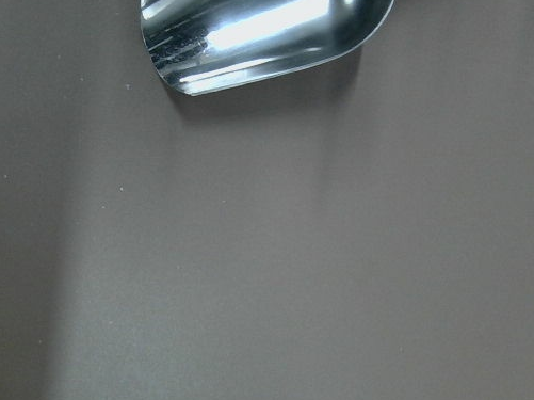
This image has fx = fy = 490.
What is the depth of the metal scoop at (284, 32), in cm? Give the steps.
True span ≈ 13.2 cm
Edge pixels: (143, 32), (373, 32)
Span in pixels = 373 − 143 = 230 px
Distance = focal length × true span ÷ span in pixels = 490 × 13.2 ÷ 230 = 28.1 cm
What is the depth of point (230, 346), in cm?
33.1
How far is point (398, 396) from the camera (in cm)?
34.6
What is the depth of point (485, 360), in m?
0.349
